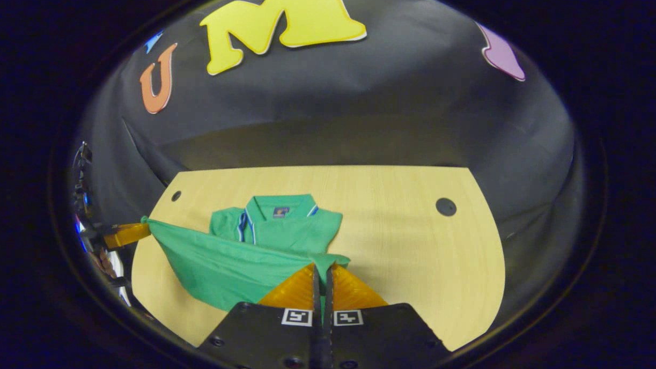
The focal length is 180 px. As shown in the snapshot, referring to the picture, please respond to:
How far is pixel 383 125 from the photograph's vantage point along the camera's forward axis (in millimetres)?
327

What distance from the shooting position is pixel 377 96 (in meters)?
0.27

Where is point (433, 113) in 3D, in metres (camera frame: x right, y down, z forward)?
(0.216, -0.165, 0.274)

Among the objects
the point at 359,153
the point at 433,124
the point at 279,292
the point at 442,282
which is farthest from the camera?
the point at 359,153

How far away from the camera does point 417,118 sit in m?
0.29

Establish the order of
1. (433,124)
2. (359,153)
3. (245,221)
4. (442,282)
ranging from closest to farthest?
(442,282) → (433,124) → (245,221) → (359,153)

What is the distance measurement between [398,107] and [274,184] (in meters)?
0.37

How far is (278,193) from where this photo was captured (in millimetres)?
424

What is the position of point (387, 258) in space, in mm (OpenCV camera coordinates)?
(106, 150, 268)

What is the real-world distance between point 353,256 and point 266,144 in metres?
0.36

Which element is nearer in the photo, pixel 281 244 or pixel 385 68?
pixel 385 68

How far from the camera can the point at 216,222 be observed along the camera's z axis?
35.8 centimetres

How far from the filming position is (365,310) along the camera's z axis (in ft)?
0.19

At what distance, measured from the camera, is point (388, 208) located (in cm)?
35.3

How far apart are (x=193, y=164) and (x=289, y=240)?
52.8 cm

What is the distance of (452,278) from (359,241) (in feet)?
0.69

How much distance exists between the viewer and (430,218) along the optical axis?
0.32m

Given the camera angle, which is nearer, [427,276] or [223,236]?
[427,276]

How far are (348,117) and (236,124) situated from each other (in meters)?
0.27

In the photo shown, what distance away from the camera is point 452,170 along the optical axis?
41.1 cm

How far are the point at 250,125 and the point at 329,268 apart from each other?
1.244ft

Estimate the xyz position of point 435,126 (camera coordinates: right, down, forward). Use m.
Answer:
(0.234, -0.145, 0.302)

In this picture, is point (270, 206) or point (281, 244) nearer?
point (281, 244)
